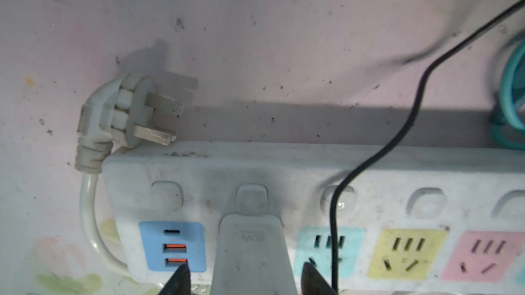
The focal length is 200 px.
### In camera terms, the target is the grey charger plug @ 250,240: what left/right, up/down and forward/back move should the white power strip @ 306,165 make to get there?
A: 1.0 inches to the left, 1.2 inches down, 0.2 inches back B: 1.0 inches to the left, 1.2 inches up, 0.2 inches back C: 1.0 inches to the right, 1.2 inches up, 0.2 inches back D: 1.0 inches to the right, 1.2 inches down, 0.2 inches back
A

### Which sideways direction should the gripper take to stay clear of the cyan socket @ 326,252?
A: right B: left
B

### Judging by the image, which way, down or up, should the cyan socket @ 326,252 go to reach the white power strip @ 306,165?
A: up B: down
A

